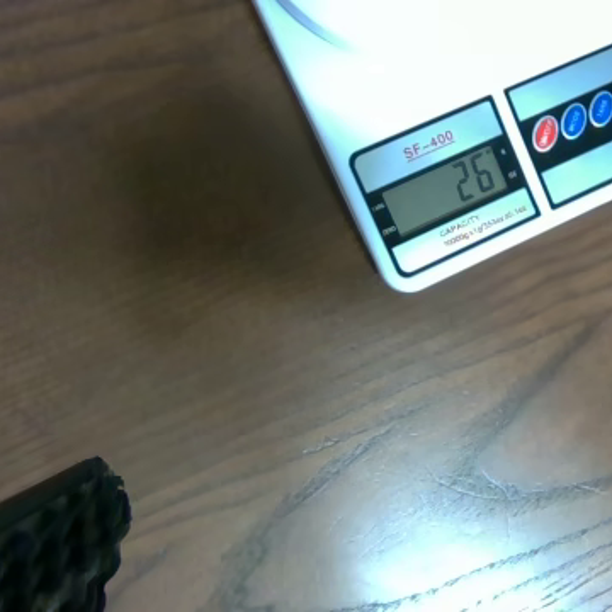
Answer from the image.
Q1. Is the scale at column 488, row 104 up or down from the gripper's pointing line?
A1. up

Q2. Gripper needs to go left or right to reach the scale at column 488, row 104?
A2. right

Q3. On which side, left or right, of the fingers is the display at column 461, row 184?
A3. right

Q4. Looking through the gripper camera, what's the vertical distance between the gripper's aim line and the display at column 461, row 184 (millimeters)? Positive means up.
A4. 16

